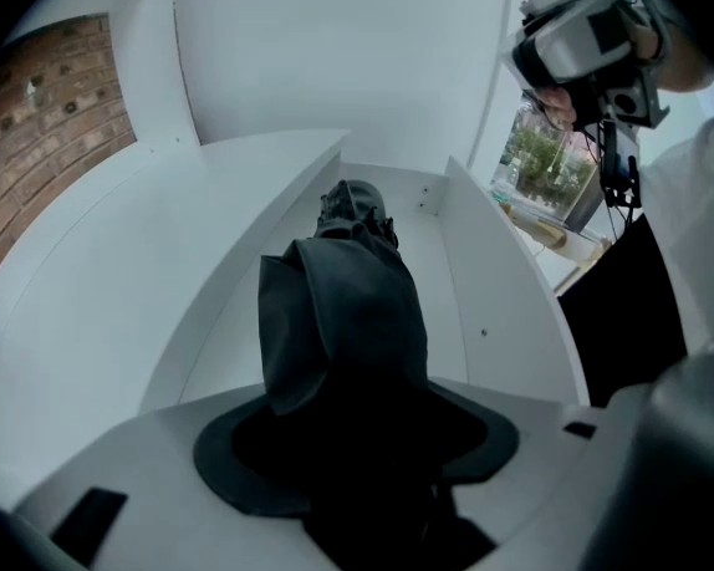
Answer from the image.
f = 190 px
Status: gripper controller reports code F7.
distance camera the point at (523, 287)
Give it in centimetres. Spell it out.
Eleven centimetres.
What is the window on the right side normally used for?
Letting in light and seeing outside
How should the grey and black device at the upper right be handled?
Hold it firmly and avoid snagging its cables
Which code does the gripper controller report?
F7
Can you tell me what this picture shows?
A wide-angle view shows a black-covered gripper in front of a white, open box-like piece of furniture, with a brick wall on the left and, on the right, a person's hand by a grey and black device near a window.
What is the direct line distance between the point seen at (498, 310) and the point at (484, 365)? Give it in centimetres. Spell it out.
Five centimetres.
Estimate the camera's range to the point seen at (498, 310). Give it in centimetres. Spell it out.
Fourteen centimetres.
